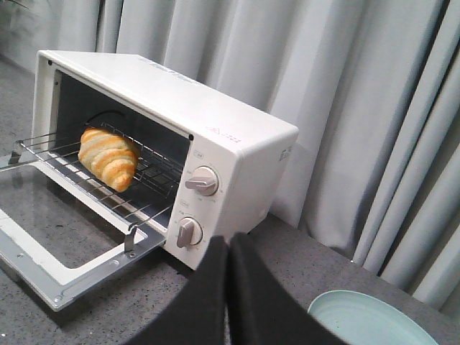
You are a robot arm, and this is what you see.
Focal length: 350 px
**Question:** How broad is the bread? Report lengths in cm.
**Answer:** For the bread, the width is 8.7 centimetres.

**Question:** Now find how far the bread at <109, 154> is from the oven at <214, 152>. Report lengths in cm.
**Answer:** From the oven at <214, 152> to the bread at <109, 154> it is 16.8 centimetres.

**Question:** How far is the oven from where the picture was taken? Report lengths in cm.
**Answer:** The camera depth at the oven is 41.3 centimetres.

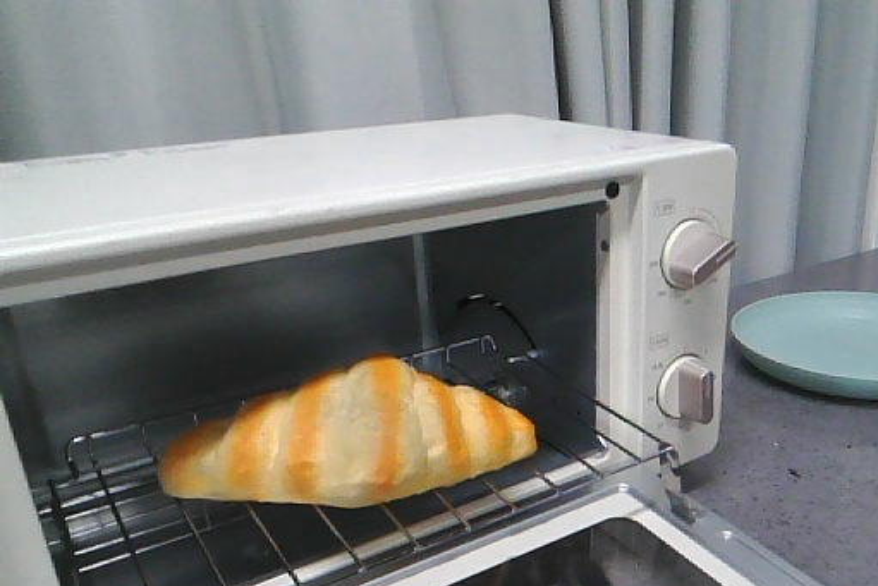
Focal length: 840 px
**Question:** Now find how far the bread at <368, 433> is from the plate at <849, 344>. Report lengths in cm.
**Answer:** From the plate at <849, 344> to the bread at <368, 433> it is 46.7 centimetres.

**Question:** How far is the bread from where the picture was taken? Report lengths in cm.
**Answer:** The camera depth at the bread is 34.1 centimetres.

